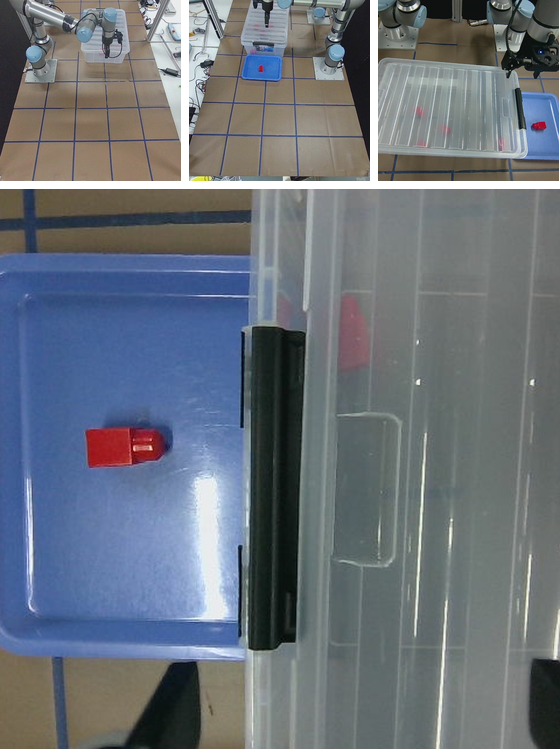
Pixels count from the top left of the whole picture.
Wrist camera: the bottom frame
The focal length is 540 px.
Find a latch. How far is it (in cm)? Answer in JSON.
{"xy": [272, 485], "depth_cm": 29.8}
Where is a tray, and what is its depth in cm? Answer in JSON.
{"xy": [101, 551], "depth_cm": 47.8}
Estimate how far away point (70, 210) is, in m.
0.46
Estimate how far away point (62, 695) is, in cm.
49.1
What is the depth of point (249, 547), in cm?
30.4
